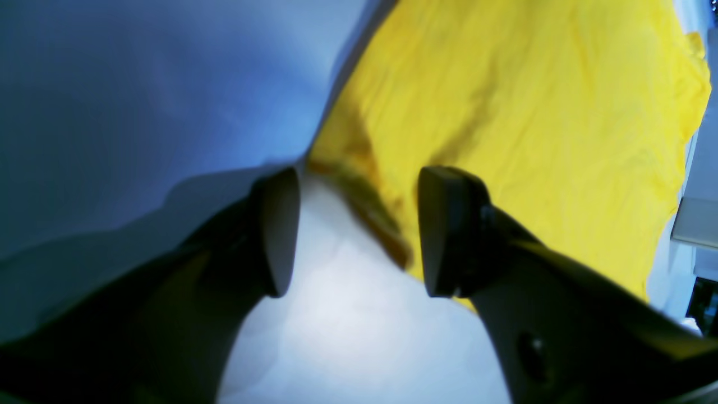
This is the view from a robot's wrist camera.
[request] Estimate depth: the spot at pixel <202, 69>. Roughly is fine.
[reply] 86 millimeters.
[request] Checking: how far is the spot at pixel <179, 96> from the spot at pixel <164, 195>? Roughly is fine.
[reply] I'd say 28 millimeters.
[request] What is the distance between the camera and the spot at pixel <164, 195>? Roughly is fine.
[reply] It's about 85 millimeters away.
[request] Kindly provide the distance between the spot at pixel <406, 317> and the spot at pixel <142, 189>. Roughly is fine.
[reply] Close to 124 millimeters.
